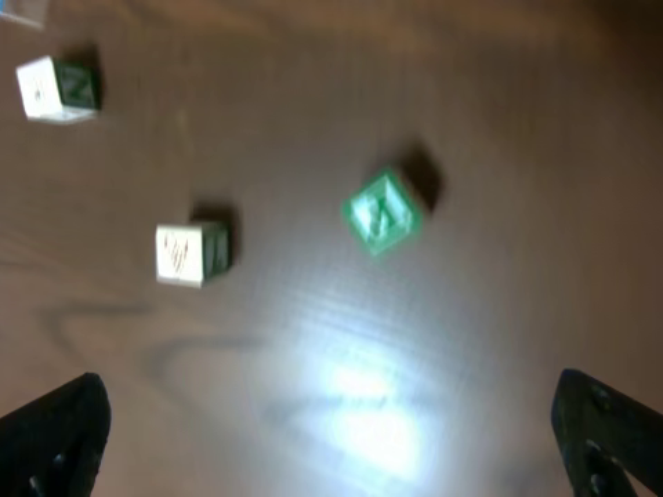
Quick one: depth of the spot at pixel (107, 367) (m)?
0.323
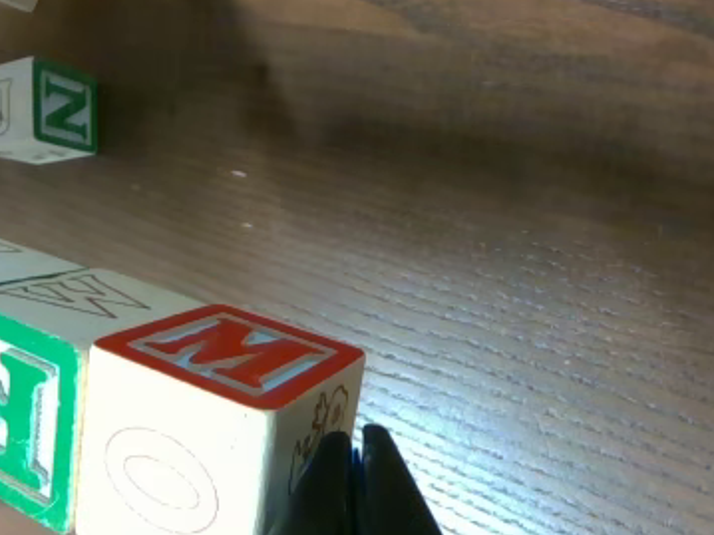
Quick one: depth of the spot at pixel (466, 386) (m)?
0.183
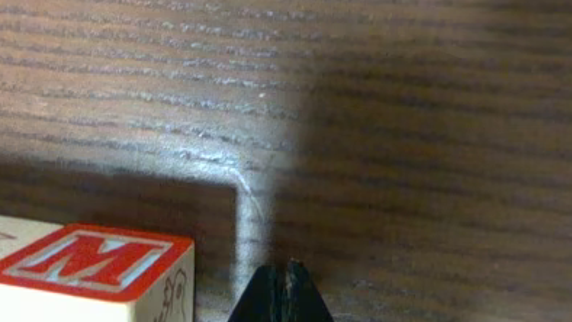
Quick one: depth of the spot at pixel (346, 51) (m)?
0.089
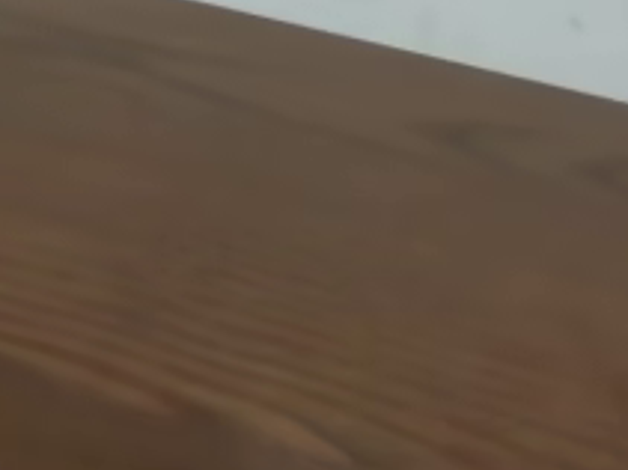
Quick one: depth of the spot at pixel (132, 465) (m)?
0.314
